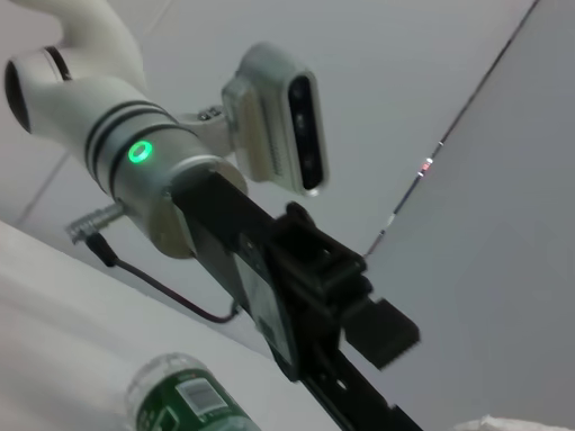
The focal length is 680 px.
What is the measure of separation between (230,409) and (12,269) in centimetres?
30.6

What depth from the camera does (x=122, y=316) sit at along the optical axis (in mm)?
694

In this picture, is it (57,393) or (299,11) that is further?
(299,11)

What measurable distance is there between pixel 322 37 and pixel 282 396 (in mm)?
438

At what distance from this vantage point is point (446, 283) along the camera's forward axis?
798mm

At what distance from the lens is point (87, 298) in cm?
67.8

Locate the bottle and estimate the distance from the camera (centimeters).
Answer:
[196,425], 40.2 centimeters

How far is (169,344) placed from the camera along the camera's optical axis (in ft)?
2.32

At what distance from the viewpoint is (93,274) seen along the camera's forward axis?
0.78m

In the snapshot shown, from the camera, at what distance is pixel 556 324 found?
660 millimetres

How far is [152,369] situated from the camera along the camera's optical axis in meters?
0.45

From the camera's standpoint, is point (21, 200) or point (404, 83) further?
point (404, 83)

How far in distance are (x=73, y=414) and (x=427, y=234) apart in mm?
542

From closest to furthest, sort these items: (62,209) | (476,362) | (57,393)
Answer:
(57,393) < (476,362) < (62,209)

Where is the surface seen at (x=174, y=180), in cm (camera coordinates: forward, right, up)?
(37.7, -6.2, 1.9)

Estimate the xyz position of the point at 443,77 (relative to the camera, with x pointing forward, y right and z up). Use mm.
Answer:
(916, 211, 187)

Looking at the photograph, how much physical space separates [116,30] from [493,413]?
489 mm

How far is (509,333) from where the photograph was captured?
0.70m
